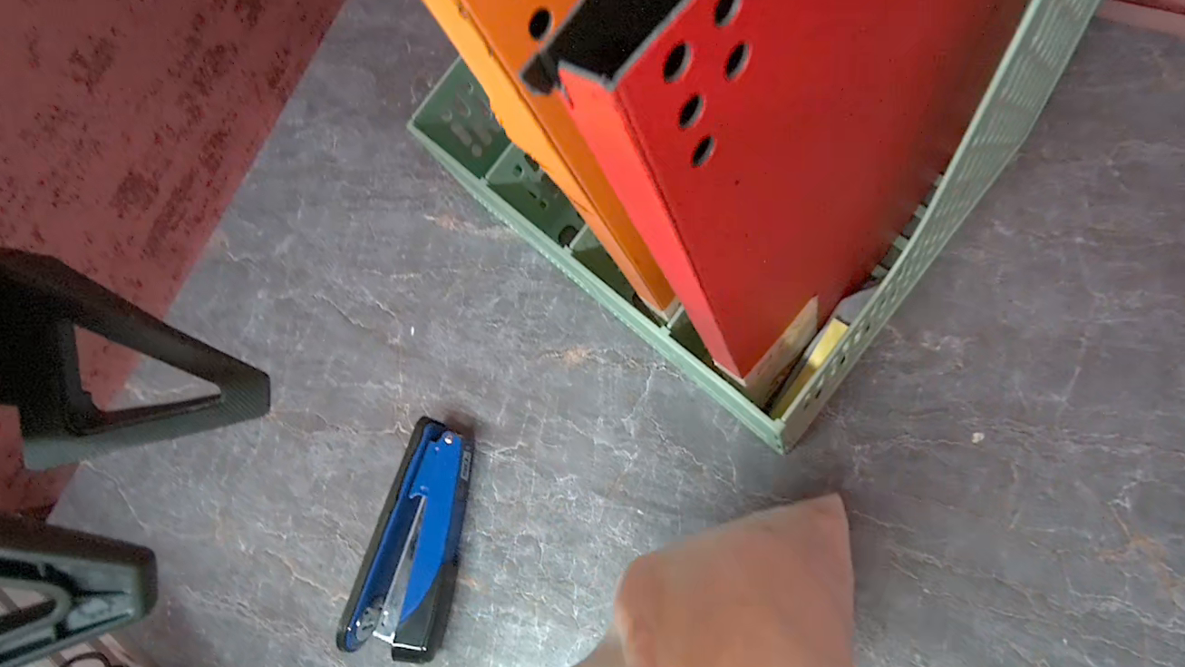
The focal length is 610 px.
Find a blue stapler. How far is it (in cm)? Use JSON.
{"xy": [399, 603], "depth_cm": 41.9}
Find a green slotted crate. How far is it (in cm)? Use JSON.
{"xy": [453, 126], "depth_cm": 43.9}
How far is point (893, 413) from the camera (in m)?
0.39
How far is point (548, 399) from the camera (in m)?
0.45
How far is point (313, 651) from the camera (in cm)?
45.6
